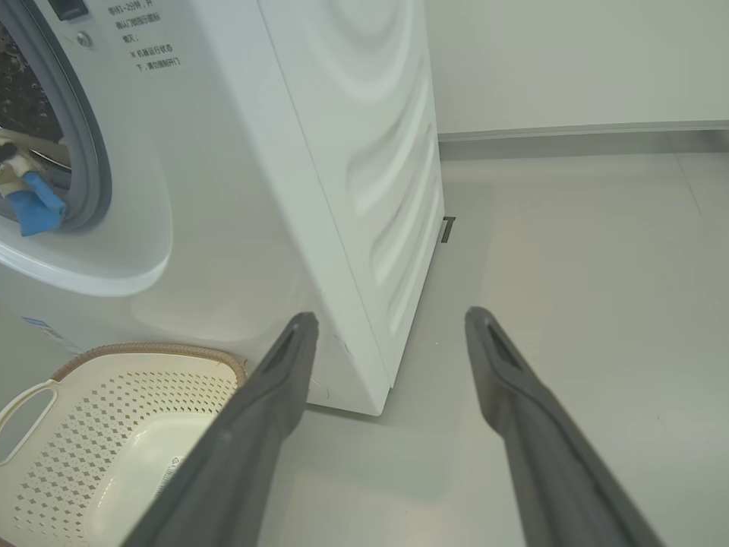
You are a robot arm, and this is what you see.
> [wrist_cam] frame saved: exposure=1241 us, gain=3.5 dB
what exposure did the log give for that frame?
the log gives an exposure of 1241 us.
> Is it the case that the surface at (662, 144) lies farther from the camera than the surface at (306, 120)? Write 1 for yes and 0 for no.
1
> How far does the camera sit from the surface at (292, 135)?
25.3 centimeters
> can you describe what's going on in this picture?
a white front-loading washing machine stands on a pale, shiny floor, with some blue and beige fabric hanging at its opening. a cream plastic basket is on the floor in front of it. two dark gripper fingers reach into the view from the bottom.
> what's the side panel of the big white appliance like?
it has curved, wavy ridges pressed into it.
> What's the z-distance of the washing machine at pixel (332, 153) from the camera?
30.4 centimeters
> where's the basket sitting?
it's on the floor in front of the washing machine, below its open door.
